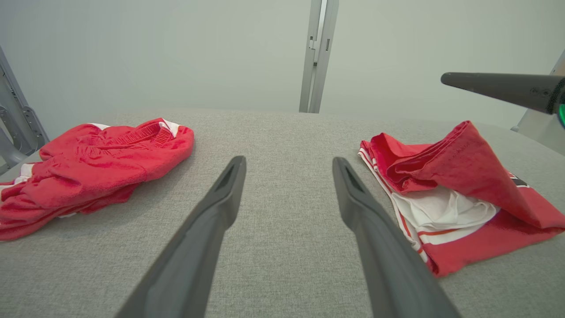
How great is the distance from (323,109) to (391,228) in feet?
2.605

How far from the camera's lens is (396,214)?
24.9 centimetres

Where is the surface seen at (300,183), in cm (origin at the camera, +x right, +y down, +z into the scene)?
(2.3, 4.2, 28.0)

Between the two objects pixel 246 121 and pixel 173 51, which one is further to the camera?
pixel 173 51

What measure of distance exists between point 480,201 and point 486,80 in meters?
0.147

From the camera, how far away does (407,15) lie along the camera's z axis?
671mm

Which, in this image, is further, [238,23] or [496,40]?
[496,40]

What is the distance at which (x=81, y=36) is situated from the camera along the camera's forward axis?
64.6cm

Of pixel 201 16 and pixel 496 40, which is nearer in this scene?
pixel 201 16

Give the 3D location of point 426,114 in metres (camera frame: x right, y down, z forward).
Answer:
(0.587, -0.152, 0.867)

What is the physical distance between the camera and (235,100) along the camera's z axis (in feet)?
2.608

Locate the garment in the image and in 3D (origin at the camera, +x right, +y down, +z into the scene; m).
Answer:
[463, 168], at (0.194, 0.018, 0.225)

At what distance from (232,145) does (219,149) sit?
2.3 cm

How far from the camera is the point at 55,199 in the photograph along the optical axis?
0.180 m

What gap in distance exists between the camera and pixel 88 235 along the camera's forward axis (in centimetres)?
20.5

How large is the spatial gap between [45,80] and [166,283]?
3.499 ft

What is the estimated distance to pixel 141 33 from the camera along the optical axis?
0.657 m

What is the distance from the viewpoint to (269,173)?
292 millimetres
